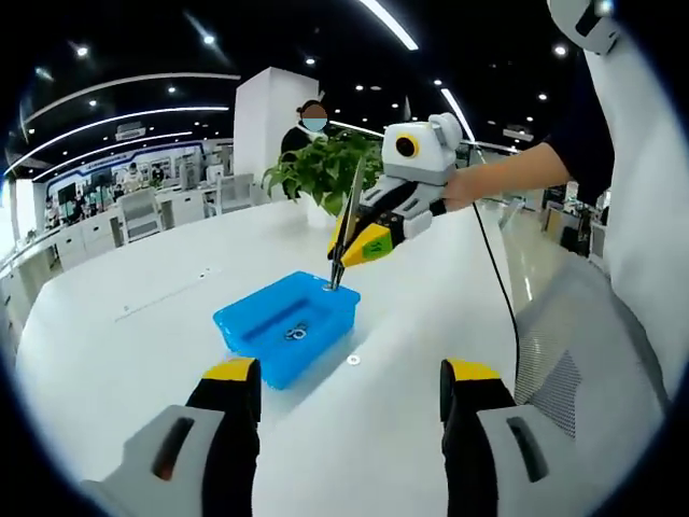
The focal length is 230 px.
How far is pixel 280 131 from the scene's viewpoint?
290.1 centimetres

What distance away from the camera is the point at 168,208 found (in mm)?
1904

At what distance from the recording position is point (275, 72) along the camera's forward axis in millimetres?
2387

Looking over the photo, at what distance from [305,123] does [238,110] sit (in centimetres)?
271.2

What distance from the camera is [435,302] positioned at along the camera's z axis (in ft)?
1.269

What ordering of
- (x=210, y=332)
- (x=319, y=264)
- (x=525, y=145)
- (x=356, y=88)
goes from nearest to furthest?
(x=210, y=332) < (x=319, y=264) < (x=356, y=88) < (x=525, y=145)

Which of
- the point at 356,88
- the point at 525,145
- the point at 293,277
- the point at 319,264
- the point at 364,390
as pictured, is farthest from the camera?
the point at 525,145

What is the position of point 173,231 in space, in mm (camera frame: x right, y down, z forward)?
(-742, -121, 748)

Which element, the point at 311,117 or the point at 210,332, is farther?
the point at 311,117

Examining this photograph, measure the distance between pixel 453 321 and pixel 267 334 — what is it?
0.942 feet

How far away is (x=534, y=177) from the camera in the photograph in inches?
8.92

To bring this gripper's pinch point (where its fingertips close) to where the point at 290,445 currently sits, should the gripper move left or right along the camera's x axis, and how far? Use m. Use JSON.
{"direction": "left", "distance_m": 0.058}

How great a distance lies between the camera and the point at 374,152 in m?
0.681

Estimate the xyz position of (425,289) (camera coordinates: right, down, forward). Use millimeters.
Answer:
(150, 58, 429)

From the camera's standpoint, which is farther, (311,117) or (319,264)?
(311,117)

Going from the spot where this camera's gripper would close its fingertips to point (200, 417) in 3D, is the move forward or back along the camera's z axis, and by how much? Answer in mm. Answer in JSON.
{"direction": "back", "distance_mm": 64}

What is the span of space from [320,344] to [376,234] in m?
0.151

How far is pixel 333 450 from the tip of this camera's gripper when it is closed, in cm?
12.1

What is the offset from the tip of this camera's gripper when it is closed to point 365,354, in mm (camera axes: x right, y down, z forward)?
(17, 63, 157)

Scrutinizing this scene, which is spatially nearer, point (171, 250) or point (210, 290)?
point (210, 290)

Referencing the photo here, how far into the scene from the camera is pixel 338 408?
0.197 meters

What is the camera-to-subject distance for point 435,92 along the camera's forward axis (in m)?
3.272

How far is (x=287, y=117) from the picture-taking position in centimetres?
290.9

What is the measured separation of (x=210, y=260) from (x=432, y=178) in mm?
539

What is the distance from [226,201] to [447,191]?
268.2 cm

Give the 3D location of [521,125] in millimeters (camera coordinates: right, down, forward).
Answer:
(4044, -3150, 3477)

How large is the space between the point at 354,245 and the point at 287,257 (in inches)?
14.85
